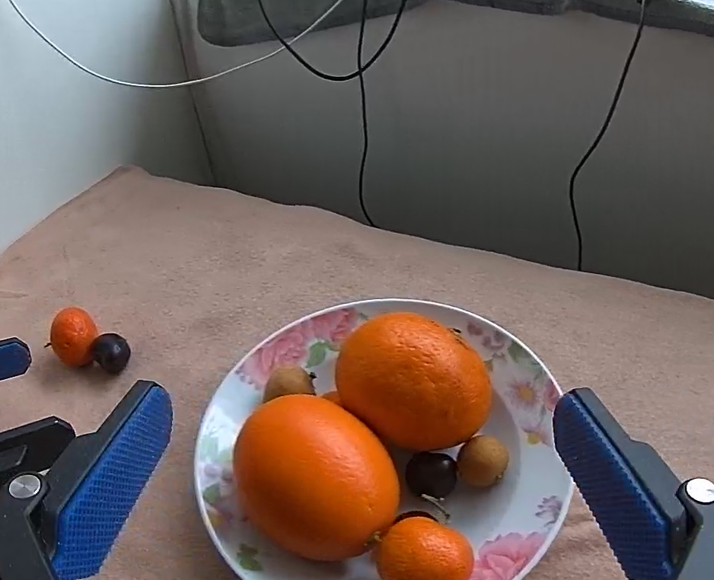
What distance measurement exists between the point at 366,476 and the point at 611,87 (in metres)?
0.358

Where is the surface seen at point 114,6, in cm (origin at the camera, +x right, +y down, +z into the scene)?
(-27.9, -31.6, 40.9)

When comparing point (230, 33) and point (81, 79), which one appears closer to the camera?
point (81, 79)

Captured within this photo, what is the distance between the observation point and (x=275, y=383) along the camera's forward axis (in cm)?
22.5

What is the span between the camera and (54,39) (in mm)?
360

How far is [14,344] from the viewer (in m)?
0.178

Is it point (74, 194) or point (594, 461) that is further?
point (74, 194)

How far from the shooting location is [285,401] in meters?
0.189

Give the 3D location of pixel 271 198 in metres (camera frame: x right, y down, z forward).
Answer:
(-0.114, -0.122, 0.610)

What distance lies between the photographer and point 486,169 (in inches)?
17.02

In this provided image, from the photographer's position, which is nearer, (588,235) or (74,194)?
(588,235)

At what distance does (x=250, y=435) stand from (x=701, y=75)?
1.361ft

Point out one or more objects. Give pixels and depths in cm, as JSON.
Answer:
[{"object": "flowered plate", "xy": [281, 575], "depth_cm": 16.6}, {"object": "dark plum", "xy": [429, 474], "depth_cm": 19.9}, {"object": "brown longan", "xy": [481, 460], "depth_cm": 19.4}]

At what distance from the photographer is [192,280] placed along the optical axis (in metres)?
0.345

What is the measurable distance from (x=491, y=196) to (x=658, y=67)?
8.28 inches

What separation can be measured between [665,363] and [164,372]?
31.7 cm

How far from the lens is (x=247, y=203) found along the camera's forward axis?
411mm

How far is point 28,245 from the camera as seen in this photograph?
399mm
